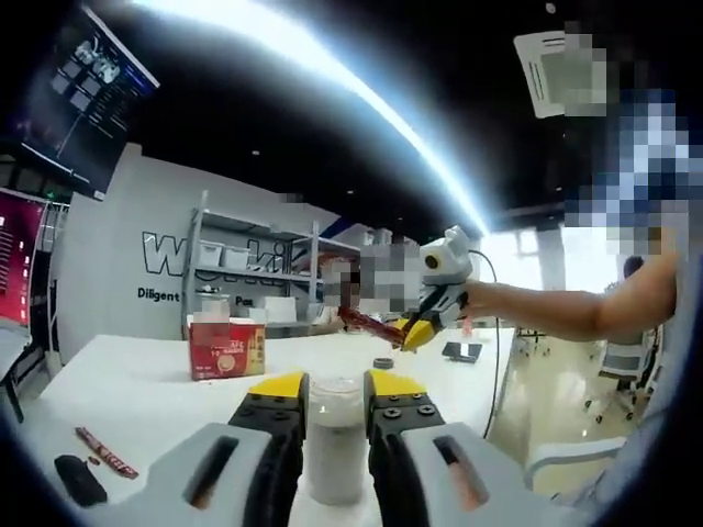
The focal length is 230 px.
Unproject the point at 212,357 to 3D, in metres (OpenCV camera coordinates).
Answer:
(-0.372, 0.260, 0.545)

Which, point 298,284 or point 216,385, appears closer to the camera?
point 216,385

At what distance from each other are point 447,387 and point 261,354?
574 millimetres

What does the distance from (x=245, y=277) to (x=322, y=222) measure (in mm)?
1715

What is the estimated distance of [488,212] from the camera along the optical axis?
13.114ft

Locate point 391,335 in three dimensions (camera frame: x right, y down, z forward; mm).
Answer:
(58, 85, 269)

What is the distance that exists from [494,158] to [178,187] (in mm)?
4111

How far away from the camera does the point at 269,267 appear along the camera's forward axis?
10.364 ft

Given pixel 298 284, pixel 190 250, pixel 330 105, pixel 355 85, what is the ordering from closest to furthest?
1. pixel 355 85
2. pixel 330 105
3. pixel 190 250
4. pixel 298 284

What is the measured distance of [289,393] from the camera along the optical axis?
84 millimetres

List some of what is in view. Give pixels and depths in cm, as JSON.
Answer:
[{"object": "cup", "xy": [335, 439], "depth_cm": 18.1}]

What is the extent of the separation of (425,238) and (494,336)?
14.609 ft

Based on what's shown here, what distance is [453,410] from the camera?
1.334ft

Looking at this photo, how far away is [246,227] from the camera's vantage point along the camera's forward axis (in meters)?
2.60

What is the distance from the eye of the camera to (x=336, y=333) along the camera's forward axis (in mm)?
1700

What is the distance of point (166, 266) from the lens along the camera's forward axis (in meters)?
2.10

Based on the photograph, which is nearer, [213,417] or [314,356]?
[213,417]

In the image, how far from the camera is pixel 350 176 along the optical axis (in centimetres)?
310.8
